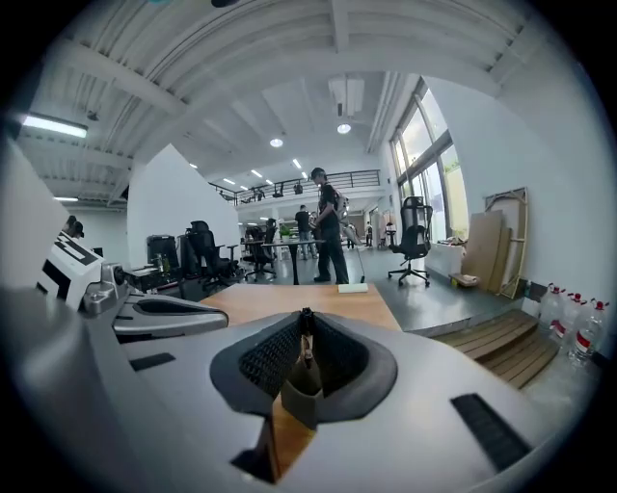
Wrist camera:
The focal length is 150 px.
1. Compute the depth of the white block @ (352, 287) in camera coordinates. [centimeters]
Maybe 77.0cm.
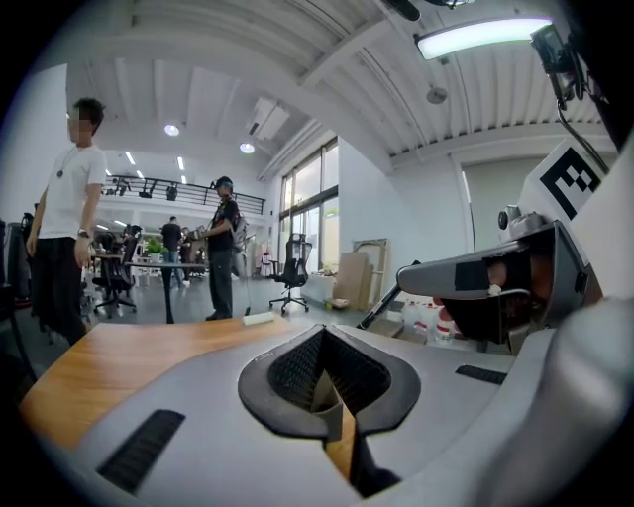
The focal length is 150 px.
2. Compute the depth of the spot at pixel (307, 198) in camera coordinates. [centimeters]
Maybe 436.8cm.
